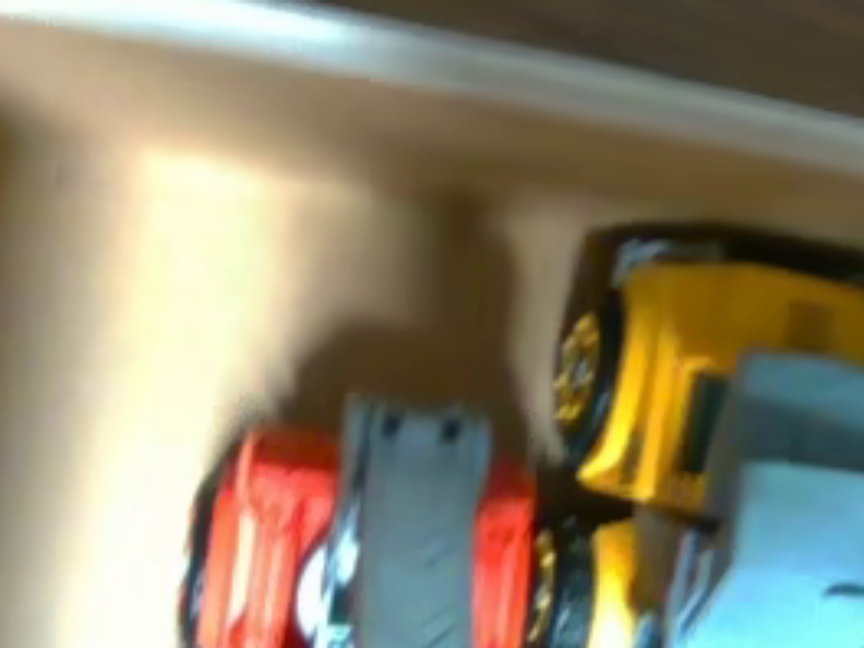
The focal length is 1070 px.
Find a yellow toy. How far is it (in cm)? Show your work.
Location: (659, 338)
Edge pixels: (565, 443), (811, 276)
Apparent size = √((811 - 565)² + (443 - 276)²) = 297 px
Actual size ≈ 5.4 cm
Depth = focal length × actual size / apparent size = 1070 × 5.4 / 297 = 19.5 cm
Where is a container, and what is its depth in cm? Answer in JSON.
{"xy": [93, 207], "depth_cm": 20.7}
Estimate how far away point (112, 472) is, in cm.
20.8
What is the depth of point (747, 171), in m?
0.145
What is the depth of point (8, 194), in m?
0.205
